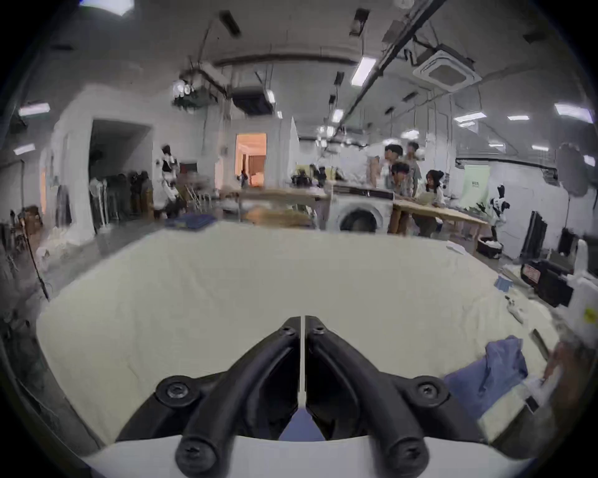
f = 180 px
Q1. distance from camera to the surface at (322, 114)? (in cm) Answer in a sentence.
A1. The estimated depth of the surface at (322, 114) from the camera is 724.5 cm.

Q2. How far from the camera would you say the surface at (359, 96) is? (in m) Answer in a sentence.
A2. The range from the camera to the surface at (359, 96) is 3.982 m.

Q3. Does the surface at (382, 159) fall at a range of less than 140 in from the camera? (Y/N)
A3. Y

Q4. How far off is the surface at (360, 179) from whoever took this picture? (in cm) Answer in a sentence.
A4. In camera coordinates, the surface at (360, 179) has a depth of 187.8 cm.

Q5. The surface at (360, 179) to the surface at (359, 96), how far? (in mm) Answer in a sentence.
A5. distance from the surface at (360, 179) to the surface at (359, 96) is roughly 4335 mm

